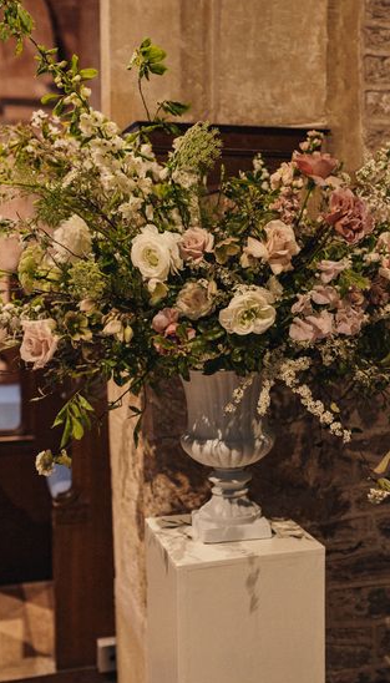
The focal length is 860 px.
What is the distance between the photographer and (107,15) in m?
2.51

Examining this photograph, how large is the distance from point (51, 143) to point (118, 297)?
0.43 meters

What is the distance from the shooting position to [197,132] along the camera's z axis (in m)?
1.82

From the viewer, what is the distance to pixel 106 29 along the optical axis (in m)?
2.53

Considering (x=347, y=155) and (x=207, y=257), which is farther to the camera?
(x=347, y=155)

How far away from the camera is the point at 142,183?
1841 mm

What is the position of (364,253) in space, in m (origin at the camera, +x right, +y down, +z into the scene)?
(0.37, -0.19, 1.89)

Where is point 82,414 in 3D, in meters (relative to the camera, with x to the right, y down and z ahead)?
(-0.24, 0.15, 1.84)

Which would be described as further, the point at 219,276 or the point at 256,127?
the point at 256,127

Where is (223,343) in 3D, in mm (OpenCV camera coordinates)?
(60, 4, 1803)

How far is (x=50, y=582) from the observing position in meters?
3.77

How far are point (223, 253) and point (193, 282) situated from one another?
0.28 feet

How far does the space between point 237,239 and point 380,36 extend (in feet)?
3.87

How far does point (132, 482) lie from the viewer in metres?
2.59

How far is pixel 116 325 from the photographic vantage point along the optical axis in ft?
5.73

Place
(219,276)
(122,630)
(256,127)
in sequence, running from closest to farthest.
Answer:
(219,276) → (256,127) → (122,630)

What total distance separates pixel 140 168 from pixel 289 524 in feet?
3.28

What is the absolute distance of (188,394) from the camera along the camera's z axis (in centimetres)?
209

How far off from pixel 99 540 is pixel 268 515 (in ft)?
2.48

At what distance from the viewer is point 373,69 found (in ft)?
8.46

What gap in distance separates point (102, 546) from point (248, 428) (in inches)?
49.6

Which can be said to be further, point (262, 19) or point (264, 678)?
point (262, 19)

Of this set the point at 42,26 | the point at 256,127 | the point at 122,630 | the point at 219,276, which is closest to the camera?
the point at 219,276
